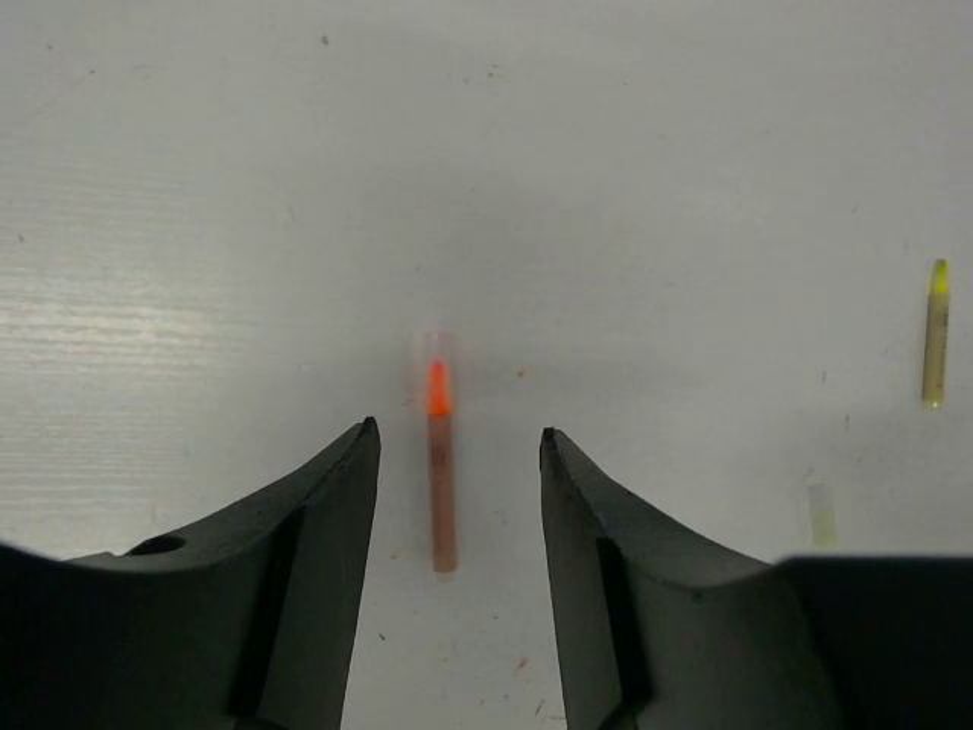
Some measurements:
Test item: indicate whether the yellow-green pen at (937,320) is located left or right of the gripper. Right, I think.
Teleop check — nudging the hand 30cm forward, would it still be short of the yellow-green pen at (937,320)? No.
